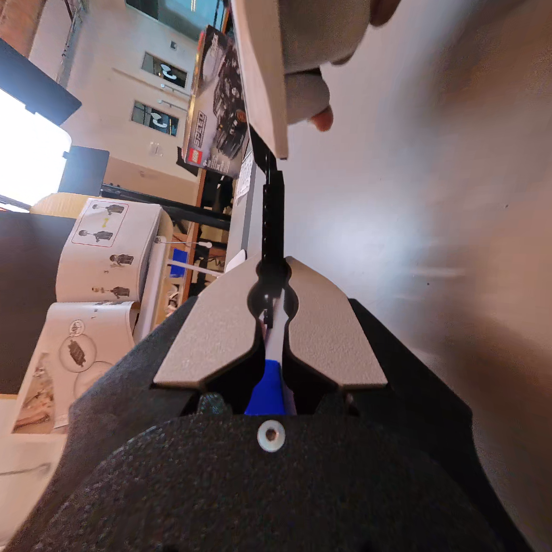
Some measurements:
From the open booklet at (98,254) to the black brick assembly at (272,209) it is 38 cm.
Of the point at (251,291) and the open booklet at (98,254), the one sitting further away is the open booklet at (98,254).
How much farther the point at (448,171) is than the point at (259,86) from the camera: 3 cm.
The depth at the black brick assembly at (272,209) is 11 cm.
The distance of the point at (448,171) from the point at (318,287) is about 10 cm.
